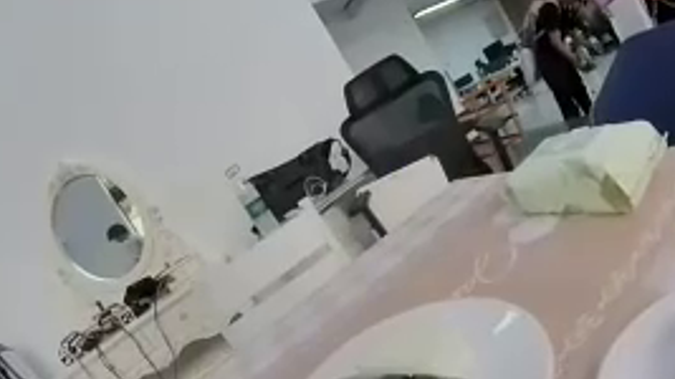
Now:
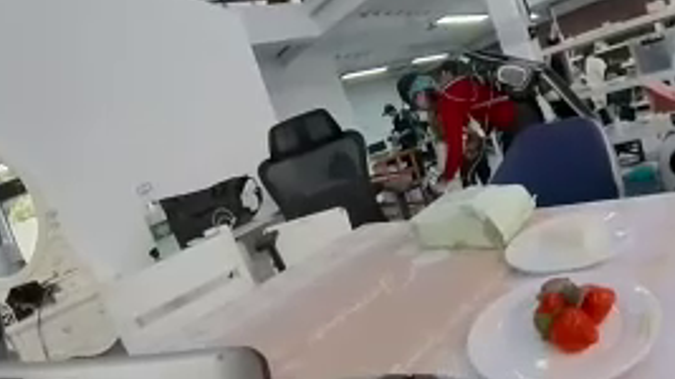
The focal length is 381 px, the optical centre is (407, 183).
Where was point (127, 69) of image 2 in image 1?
[194, 57]
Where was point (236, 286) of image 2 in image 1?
[331, 262]
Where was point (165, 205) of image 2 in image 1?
[255, 183]
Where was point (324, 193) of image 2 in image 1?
[414, 141]
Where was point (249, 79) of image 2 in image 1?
[316, 40]
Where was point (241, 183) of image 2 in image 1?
[327, 146]
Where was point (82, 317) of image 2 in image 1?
[195, 303]
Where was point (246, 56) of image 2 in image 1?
[309, 17]
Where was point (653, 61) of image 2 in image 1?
out of view
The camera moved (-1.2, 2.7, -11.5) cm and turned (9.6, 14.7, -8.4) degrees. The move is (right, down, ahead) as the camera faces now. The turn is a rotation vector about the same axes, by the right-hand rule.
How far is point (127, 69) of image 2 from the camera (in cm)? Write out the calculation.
In image 1: (194, 57)
Lens distortion: too large to triangulate
Depth ≈ 175.6 cm
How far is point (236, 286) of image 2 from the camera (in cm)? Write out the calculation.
In image 1: (331, 262)
Lens distortion: too large to triangulate
Depth ≈ 90.7 cm
